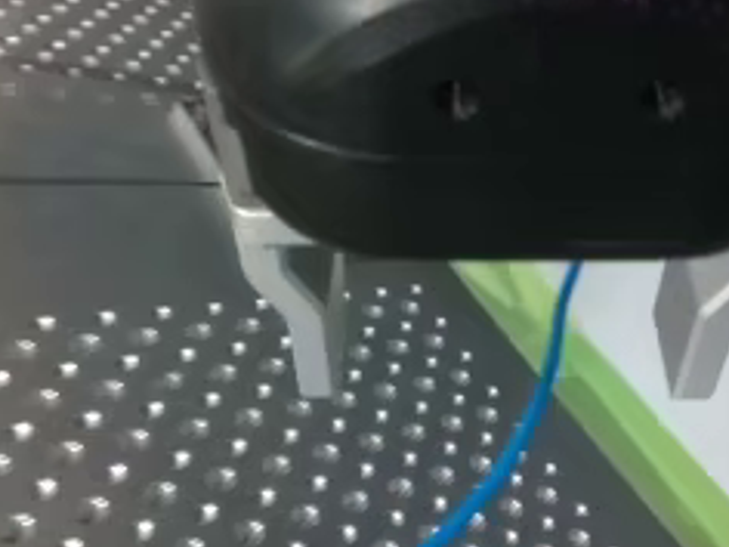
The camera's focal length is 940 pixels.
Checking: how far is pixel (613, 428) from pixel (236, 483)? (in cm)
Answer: Around 17.8 cm.
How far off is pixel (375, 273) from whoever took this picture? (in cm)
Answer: Around 40.3 cm.
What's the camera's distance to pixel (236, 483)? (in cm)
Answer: Around 28.7 cm.
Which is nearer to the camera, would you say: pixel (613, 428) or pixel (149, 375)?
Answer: Pixel (149, 375).
